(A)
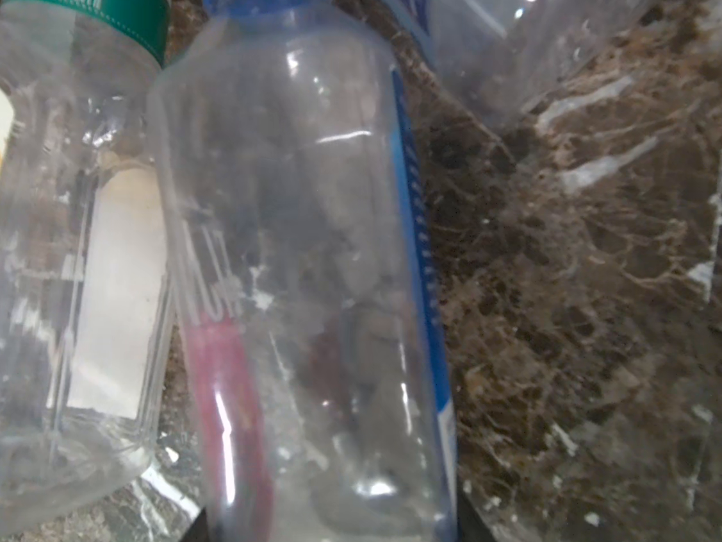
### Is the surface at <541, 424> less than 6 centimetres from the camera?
no

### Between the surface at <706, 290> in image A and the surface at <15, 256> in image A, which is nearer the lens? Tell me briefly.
The surface at <15, 256> in image A is closer.

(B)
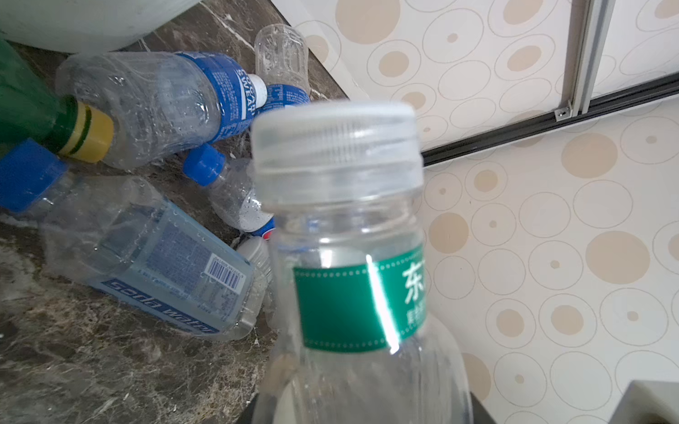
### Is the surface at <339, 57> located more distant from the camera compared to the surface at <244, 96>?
yes

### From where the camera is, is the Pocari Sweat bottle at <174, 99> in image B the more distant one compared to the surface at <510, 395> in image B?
no

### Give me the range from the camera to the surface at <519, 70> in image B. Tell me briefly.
I'd estimate 60.6 centimetres.

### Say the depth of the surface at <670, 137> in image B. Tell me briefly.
The camera is 59.5 centimetres from the surface at <670, 137> in image B.

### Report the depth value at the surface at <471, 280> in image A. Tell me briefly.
Looks like 12.1 centimetres.

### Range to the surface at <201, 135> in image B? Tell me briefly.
24.2 centimetres or so.

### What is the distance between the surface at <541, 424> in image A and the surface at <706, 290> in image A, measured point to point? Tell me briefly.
My estimate is 5.0 centimetres.

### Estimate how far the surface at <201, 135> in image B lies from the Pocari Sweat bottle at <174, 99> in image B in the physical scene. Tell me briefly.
approx 3.2 centimetres

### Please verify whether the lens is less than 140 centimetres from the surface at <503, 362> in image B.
yes

